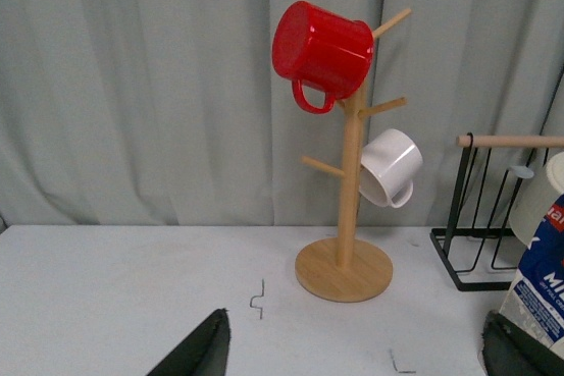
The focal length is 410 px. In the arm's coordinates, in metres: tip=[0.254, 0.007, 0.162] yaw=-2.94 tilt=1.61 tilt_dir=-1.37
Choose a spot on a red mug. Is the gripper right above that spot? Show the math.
Red mug: pixel (321, 46)
Spot straight below the gripper: below the image
Gap right in the image ≈ 0.000 m
Gap up in the image ≈ 0.295 m
Image right, in the arm's axes = (cos(yaw), sin(yaw)) = (cos(-2.94), sin(-2.94)) = (-0.980, -0.200)
Image up, in the arm's axes = (-sin(yaw), cos(yaw)) = (0.200, -0.980)
Move = gap right · image right + gap up · image up = 0.000 · (-0.980, -0.200) + 0.295 · (0.200, -0.980) = (0.059, -0.289) m
Goal = tip + move = (0.254, 0.007) + (0.059, -0.289) = (0.313, -0.282) m
Length of the move = √(0.059² + (-0.289)²) = 0.295 m
Lined up (within 0.02 m)? 0.295 ≥ 0.02, so no
